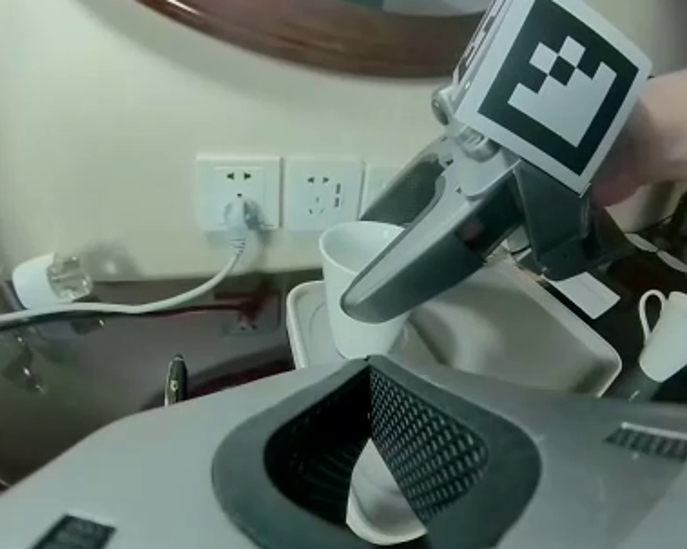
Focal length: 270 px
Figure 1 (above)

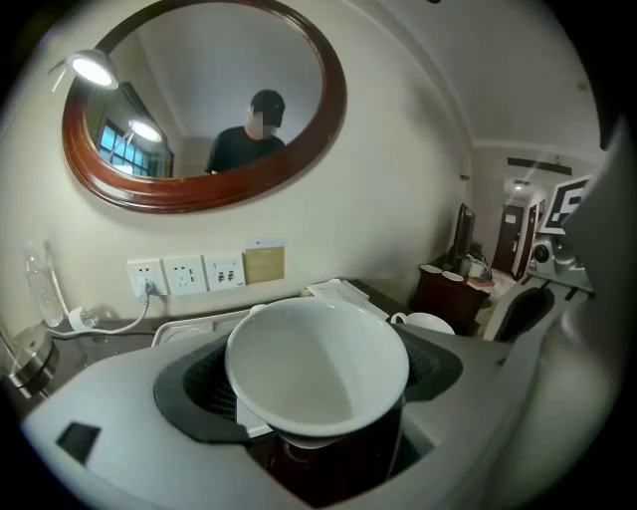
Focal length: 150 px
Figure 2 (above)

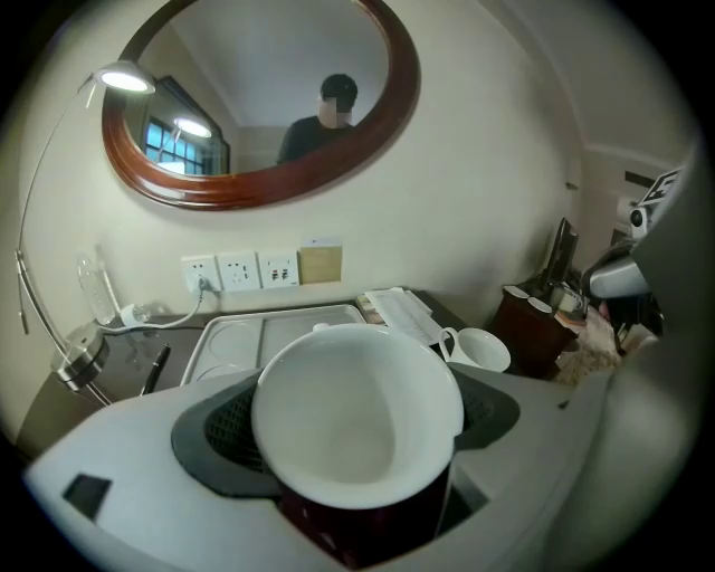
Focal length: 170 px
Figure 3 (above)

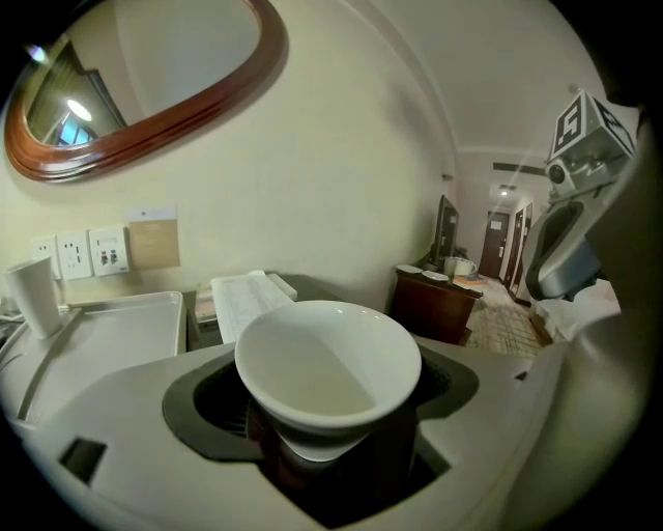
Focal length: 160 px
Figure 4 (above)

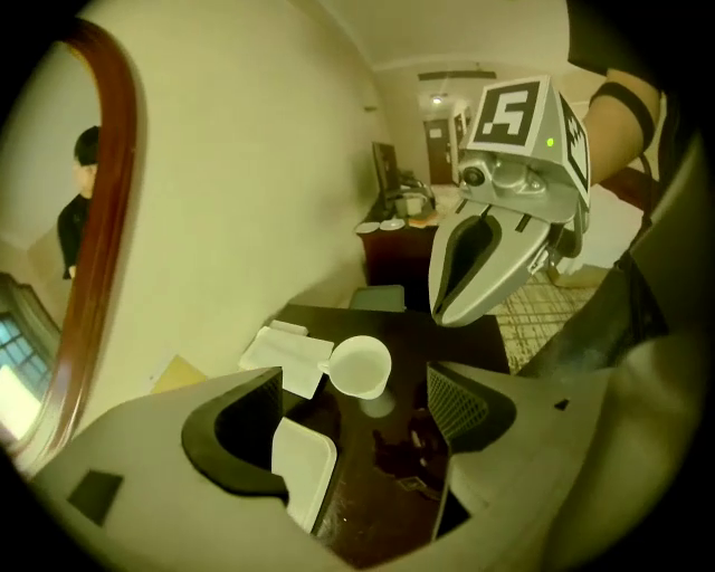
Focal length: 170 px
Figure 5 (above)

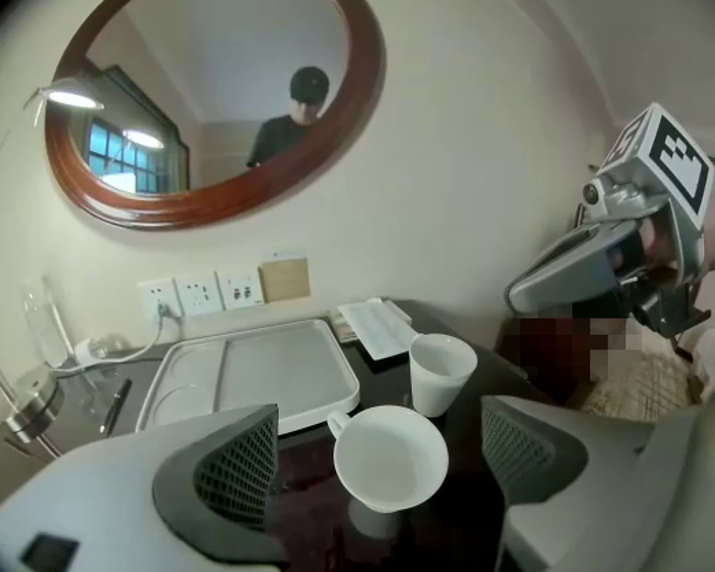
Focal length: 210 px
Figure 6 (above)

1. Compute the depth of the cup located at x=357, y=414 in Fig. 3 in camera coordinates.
Roughly 90 millimeters from the viewpoint.
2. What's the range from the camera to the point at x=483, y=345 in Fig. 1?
Around 263 millimeters.
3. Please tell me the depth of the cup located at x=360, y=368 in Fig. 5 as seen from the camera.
Somewhere near 216 millimeters.
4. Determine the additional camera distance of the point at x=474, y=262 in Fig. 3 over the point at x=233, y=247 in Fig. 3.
The gap is 280 millimeters.
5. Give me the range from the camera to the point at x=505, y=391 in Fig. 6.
About 262 millimeters from the camera.
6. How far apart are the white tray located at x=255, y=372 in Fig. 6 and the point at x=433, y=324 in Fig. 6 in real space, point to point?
It's about 391 millimeters.
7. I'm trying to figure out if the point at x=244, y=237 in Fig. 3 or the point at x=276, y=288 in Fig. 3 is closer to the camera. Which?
The point at x=244, y=237 in Fig. 3.
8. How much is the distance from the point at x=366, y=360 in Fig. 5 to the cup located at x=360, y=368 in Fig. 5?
They're about 15 millimeters apart.
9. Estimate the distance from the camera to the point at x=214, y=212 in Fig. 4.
Approximately 274 millimeters.
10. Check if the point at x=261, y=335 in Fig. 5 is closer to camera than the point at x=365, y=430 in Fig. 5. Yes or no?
no
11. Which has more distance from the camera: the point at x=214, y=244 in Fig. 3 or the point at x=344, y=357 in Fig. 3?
The point at x=214, y=244 in Fig. 3, I'd say.
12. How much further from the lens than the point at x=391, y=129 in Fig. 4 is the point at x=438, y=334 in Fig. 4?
123 millimeters.
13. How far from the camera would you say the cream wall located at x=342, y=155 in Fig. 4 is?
Roughly 458 millimeters from the viewpoint.
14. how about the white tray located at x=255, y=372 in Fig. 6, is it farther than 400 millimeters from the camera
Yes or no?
no
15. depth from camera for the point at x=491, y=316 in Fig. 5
The camera is 302 millimeters from the point at x=491, y=316 in Fig. 5.
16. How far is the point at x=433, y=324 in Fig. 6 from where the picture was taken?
Estimated at 470 millimeters.
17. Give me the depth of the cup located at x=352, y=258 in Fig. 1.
It's about 215 millimeters away.
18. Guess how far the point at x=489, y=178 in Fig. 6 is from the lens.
Approximately 592 millimeters.
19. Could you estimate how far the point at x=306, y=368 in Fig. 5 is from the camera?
Around 297 millimeters.
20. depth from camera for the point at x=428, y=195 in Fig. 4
The depth is 1098 millimeters.
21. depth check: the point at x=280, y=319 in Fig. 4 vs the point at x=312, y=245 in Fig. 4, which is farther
It would be the point at x=312, y=245 in Fig. 4.
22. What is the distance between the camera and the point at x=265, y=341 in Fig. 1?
The point at x=265, y=341 in Fig. 1 sits about 260 millimeters away.
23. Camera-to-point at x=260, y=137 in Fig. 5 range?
Around 365 millimeters.
